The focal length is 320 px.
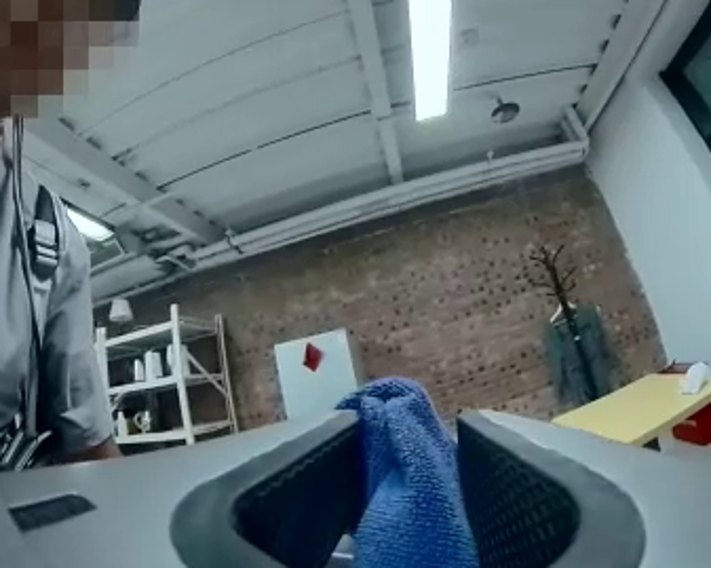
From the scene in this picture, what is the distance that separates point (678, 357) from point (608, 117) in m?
2.258

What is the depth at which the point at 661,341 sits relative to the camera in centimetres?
214.8

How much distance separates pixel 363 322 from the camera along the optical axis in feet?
9.500

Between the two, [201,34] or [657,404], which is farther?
[201,34]

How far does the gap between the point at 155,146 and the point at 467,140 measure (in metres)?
2.593

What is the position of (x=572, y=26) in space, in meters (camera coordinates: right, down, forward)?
(1.447, -1.782, 1.491)

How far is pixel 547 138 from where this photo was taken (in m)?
2.742

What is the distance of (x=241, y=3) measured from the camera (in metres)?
1.245

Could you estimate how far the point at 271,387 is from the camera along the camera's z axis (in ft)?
9.715

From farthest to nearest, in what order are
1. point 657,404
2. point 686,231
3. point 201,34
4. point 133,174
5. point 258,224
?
point 258,224, point 133,174, point 686,231, point 201,34, point 657,404

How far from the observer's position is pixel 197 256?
9.910ft

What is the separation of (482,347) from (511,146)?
2.036m

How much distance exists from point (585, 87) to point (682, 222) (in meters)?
1.463

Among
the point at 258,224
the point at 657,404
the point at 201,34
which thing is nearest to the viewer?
the point at 657,404

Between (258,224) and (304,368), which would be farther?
(258,224)

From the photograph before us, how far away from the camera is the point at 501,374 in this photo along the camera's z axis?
8.230 ft

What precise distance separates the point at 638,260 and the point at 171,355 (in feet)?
13.833

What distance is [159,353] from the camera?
9.221 ft

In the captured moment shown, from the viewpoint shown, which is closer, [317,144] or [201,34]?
[201,34]

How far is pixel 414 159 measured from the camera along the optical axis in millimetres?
2843

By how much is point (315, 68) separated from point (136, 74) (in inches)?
41.78

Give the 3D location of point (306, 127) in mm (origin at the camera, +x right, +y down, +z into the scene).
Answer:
(-382, -1143, 2218)

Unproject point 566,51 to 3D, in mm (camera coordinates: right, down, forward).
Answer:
(1526, -1735, 1709)
